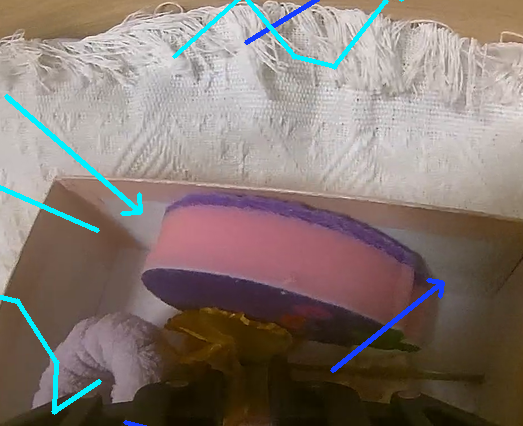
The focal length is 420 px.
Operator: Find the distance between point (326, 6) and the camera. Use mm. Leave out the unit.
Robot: 170
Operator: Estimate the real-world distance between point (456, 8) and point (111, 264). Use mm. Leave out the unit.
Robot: 196
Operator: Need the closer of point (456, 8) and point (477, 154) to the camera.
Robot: point (456, 8)
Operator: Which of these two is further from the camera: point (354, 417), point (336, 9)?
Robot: point (336, 9)
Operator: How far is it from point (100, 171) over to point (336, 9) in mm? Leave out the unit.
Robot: 130
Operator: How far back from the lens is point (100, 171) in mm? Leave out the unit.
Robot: 191
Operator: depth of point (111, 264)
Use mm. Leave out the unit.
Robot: 193
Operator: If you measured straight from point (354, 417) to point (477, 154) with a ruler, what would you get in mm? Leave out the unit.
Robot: 148
